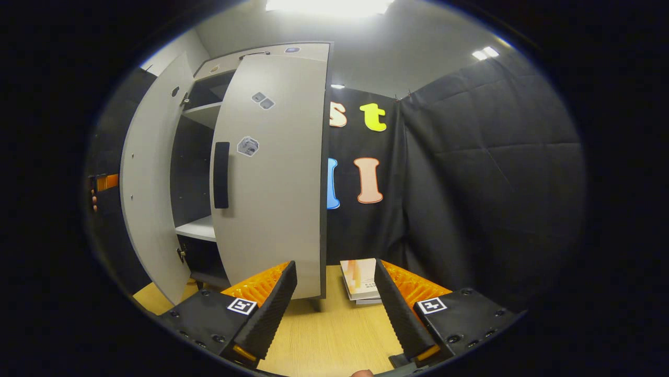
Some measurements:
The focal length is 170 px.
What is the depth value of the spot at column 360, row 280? about 53.8 centimeters
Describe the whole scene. A fisheye view shows a pale cabinet with its doors open to different degrees, standing on a light wooden surface. Black fabric hangs behind it with colourful letter shapes attached, and a book or small stack of books lies beside the cabinet. Two black and orange gripper fingers reach in from the bottom.
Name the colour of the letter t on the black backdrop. Bright yellow-green.
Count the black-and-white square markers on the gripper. There are two square markers, one on each side of the gripper.
